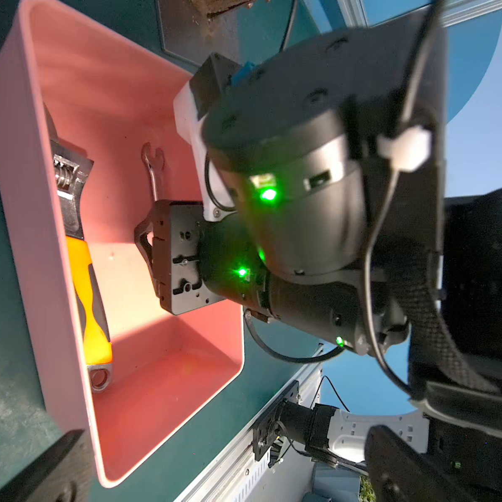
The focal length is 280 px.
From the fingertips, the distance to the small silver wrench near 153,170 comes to 0.22 meters.
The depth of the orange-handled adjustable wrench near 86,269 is 0.21 meters.
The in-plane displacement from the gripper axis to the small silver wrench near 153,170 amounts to 0.07 meters left and 0.04 meters up.
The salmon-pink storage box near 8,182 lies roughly 0.17 meters from the fingertips.
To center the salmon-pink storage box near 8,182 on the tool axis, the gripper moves 0.13 meters left and 0.05 meters up.
